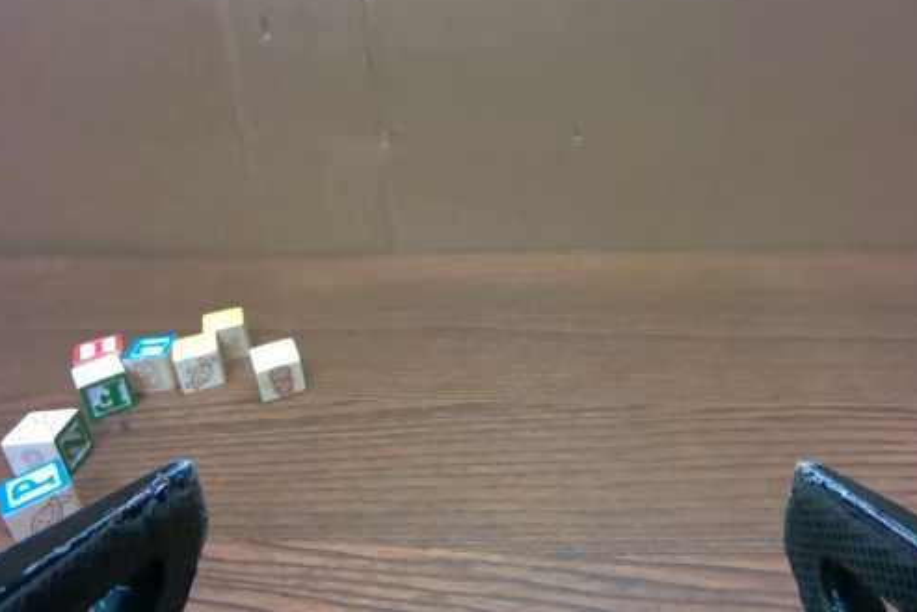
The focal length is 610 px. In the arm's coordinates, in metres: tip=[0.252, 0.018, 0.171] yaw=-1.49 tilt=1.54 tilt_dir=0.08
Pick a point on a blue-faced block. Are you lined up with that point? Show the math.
Blue-faced block: pixel (38, 490)
Where the gripper would land if it went straight down: below the picture
Error right in the picture ≈ -0.248 m
Error up in the picture ≈ 0.161 m
Picture right, in the arm's axes = (cos(yaw), sin(yaw)) = (cos(-1.49), sin(-1.49)) = (0.081, -0.997)
Picture up, in the arm's axes = (-sin(yaw), cos(yaw)) = (0.997, 0.081)
Move = error right × picture right + error up × picture up = -0.248 × (0.081, -0.997) + 0.161 × (0.997, 0.081) = (0.140, 0.260) m
Target = tip + move = (0.252, 0.018) + (0.140, 0.260) = (0.392, 0.278) m
Distance to move = √(0.140² + 0.260²) = 0.295 m
Lined up (within 0.02 m)? 0.295 ≥ 0.02, so no
